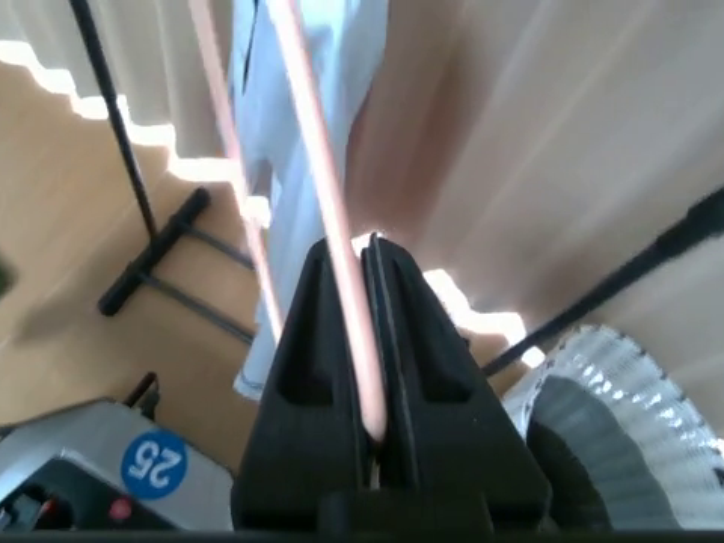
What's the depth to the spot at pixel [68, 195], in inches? 46.4 inches
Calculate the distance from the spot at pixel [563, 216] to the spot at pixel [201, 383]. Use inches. 31.8 inches
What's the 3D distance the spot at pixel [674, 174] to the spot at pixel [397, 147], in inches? 16.6 inches
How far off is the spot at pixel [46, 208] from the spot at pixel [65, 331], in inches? 12.8 inches
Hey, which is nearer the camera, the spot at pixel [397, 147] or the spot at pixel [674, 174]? the spot at pixel [674, 174]
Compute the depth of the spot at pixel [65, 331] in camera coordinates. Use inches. 42.2 inches
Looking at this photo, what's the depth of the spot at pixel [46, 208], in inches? 45.7 inches
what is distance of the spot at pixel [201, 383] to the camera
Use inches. 42.1 inches
